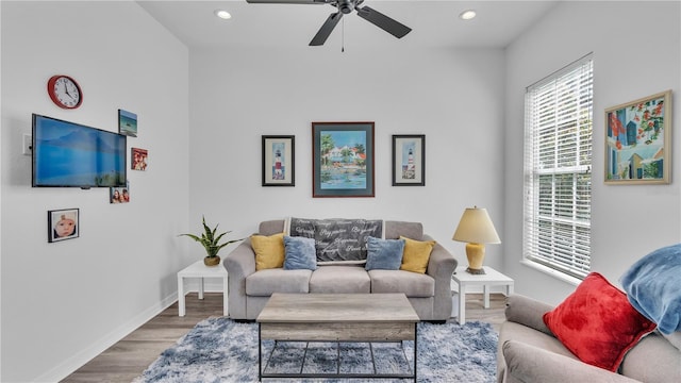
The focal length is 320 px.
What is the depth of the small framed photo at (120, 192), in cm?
272.1
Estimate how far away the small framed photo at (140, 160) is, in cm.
297.7
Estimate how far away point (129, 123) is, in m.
2.816
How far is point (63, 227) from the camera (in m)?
2.145
